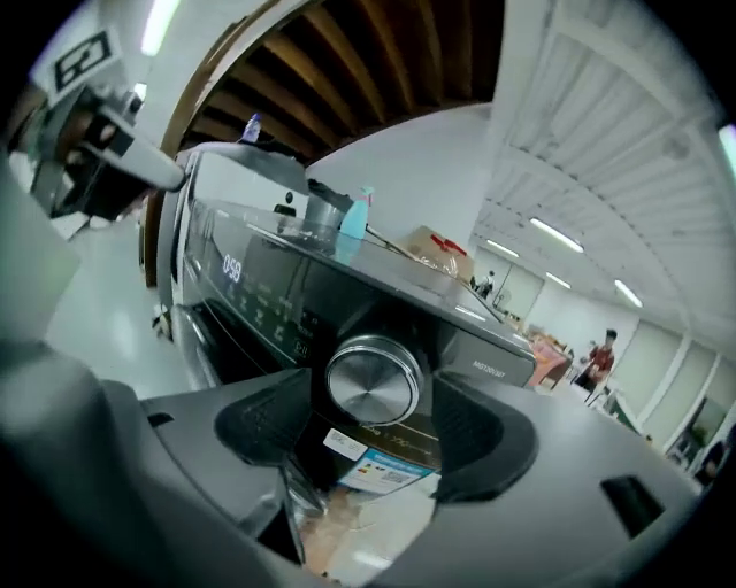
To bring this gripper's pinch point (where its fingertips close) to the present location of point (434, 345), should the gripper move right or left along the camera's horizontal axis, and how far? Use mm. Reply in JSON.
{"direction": "right", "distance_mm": 49}

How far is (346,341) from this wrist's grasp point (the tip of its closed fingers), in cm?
2.2

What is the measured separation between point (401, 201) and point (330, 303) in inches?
62.82

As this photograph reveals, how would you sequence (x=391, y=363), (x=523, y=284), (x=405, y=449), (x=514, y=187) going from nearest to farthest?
(x=391, y=363) → (x=405, y=449) → (x=514, y=187) → (x=523, y=284)

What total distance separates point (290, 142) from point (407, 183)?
1.18 meters

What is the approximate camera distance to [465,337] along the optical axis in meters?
0.10

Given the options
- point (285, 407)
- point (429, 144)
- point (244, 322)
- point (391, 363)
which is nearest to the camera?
point (285, 407)

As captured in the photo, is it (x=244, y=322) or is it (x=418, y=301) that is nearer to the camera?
(x=418, y=301)

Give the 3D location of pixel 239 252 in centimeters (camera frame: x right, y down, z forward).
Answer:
(-13.3, -3.9, 15.4)

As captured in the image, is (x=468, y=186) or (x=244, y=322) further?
(x=468, y=186)

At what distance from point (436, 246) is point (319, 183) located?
0.92m

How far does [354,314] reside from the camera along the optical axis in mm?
118

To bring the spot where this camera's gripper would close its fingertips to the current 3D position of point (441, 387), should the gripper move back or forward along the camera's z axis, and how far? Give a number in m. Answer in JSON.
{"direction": "back", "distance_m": 0.035}

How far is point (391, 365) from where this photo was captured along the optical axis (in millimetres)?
98

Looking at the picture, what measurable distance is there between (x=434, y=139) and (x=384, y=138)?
0.46 meters

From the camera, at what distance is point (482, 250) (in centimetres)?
528.2

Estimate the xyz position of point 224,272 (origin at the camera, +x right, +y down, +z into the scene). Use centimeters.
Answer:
(-16.5, -2.0, 16.6)

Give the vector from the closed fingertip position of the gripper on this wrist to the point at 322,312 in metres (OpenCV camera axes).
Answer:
(-0.027, -0.036, 0.018)

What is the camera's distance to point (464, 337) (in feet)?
0.33

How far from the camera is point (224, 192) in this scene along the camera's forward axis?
1.462ft

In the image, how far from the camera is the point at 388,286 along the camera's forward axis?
0.11 m

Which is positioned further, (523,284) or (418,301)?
(523,284)

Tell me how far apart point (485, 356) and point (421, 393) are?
0.159 feet

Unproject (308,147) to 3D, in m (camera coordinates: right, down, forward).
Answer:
(-0.627, -1.495, 1.471)

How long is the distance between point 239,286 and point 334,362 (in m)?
0.13

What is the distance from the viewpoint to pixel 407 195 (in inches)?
56.33

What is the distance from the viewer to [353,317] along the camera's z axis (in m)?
0.12
